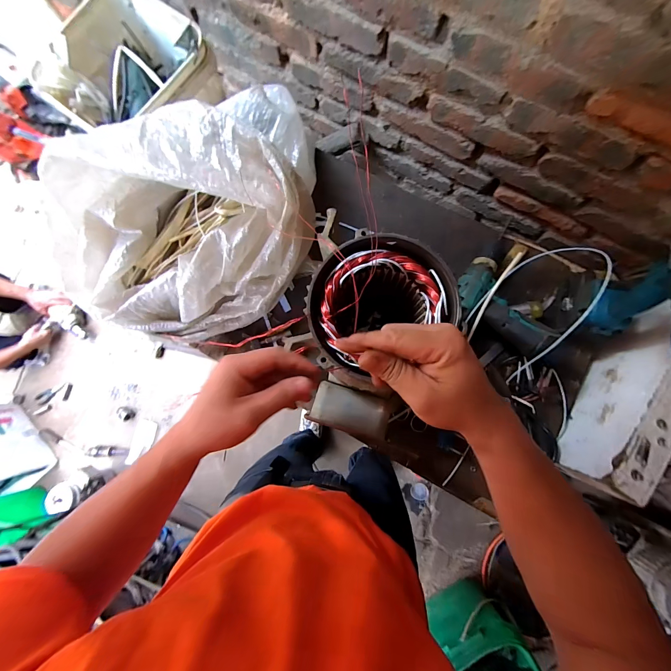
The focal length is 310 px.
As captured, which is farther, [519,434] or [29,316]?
[29,316]

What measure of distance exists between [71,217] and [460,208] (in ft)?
2.736

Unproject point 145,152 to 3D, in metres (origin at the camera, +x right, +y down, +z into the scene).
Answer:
(-0.228, -0.220, 0.369)

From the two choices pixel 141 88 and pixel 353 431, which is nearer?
pixel 353 431

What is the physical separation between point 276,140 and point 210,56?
0.179 meters

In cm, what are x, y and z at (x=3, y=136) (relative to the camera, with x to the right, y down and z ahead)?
(-142.8, -85.4, 131.9)

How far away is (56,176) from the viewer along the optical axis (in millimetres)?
396

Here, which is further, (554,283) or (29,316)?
(29,316)

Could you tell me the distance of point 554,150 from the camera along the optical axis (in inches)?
22.91

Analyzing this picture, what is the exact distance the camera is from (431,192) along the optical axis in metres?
0.850

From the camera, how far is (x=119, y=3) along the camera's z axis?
1.678 feet

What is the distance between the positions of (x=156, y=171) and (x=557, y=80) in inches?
24.03

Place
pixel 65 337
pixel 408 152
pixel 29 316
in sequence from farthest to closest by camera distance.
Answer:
pixel 29 316 > pixel 65 337 > pixel 408 152

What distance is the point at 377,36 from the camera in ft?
1.852

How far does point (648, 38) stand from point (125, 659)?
0.806 m

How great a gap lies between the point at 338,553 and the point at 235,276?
0.371 metres

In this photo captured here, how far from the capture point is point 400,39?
1.805 feet

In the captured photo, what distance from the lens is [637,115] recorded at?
472 millimetres

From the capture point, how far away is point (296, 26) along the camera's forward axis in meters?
0.627

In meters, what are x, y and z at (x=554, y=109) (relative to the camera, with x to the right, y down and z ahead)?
(0.368, -0.380, 0.514)

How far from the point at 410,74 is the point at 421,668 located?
2.763ft

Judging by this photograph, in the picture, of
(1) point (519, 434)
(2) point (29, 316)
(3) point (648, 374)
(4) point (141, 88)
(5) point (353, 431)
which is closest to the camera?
(1) point (519, 434)

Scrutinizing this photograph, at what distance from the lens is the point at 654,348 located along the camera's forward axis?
18.50 inches
